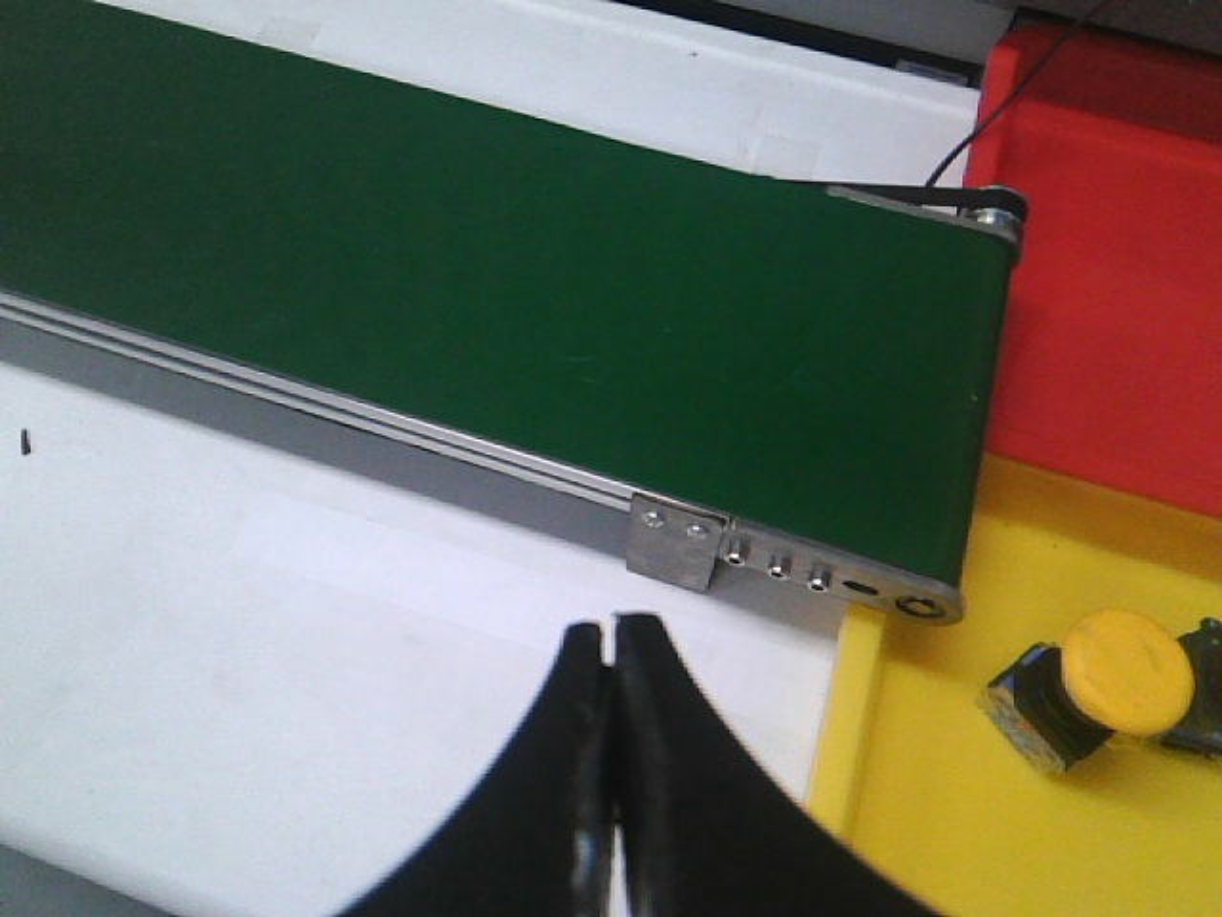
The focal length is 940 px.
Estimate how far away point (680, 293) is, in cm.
36.1
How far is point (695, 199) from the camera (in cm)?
38.2
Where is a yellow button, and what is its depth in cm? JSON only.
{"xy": [1127, 673], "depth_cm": 28.6}
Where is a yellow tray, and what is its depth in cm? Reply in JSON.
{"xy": [919, 784], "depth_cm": 34.2}
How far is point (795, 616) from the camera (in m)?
0.375
